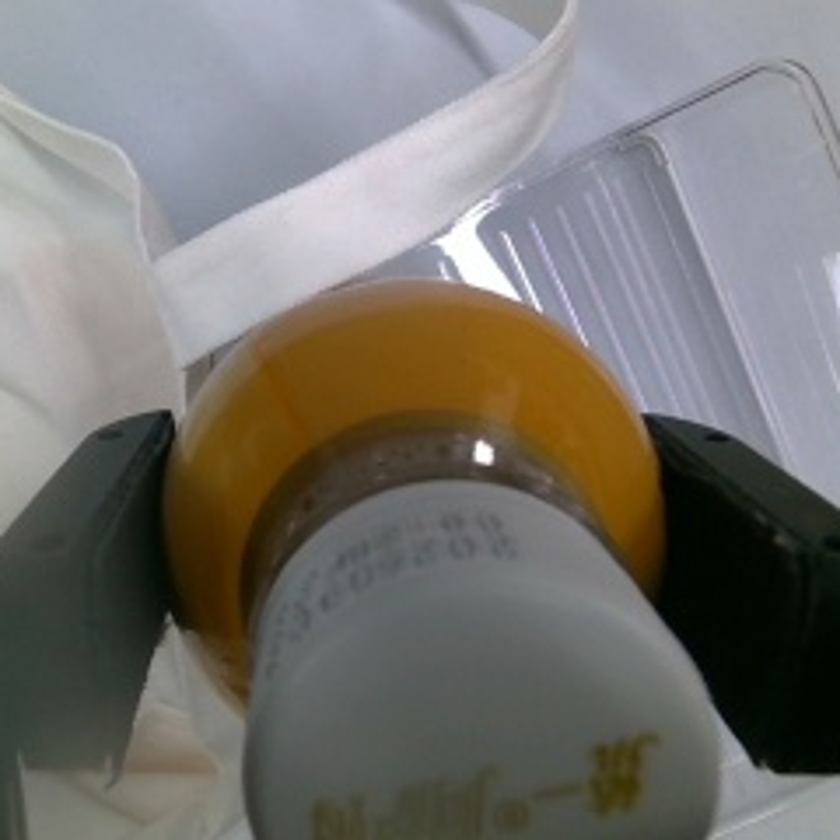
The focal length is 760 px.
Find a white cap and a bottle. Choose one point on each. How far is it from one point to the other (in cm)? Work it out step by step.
White cap: pixel (481, 708), depth ≈ 5.4 cm
Bottle: pixel (414, 533), depth ≈ 6.0 cm
Offset in the image plane ≈ 1.2 cm
Depth offset = 6.0 − 5.4 = 0.6 cm
Distance = √(offset in the image plane² + depth offset²) = √(1.2² + 0.6²) = 1.3 cm
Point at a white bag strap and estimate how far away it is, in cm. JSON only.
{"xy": [365, 211], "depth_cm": 16.8}
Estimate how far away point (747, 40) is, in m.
0.247
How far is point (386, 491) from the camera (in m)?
0.067
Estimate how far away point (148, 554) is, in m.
0.089
